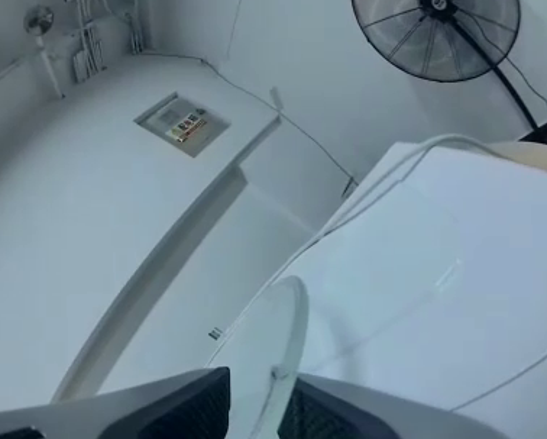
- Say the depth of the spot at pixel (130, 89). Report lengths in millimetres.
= 1473
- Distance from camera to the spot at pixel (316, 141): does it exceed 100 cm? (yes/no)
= Yes
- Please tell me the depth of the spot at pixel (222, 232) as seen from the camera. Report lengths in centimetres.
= 135.2
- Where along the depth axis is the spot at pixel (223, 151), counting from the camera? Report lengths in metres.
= 1.467
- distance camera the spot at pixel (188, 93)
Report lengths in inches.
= 64.0
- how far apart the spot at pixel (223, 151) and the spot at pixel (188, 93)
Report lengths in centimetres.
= 67.5
